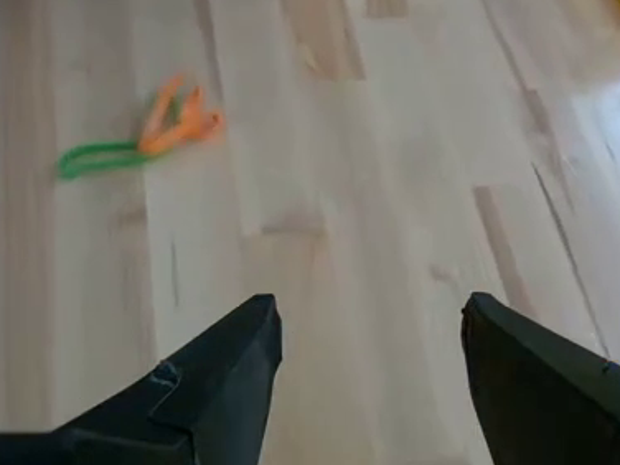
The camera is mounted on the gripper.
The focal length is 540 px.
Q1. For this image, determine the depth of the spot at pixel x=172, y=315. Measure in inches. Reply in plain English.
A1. It's 10.1 in away.

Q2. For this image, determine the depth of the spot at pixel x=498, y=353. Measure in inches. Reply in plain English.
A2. It's 3.4 in away.

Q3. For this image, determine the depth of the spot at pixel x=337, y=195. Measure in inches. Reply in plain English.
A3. It's 11.5 in away.

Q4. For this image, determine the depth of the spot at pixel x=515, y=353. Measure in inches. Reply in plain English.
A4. It's 3.2 in away.

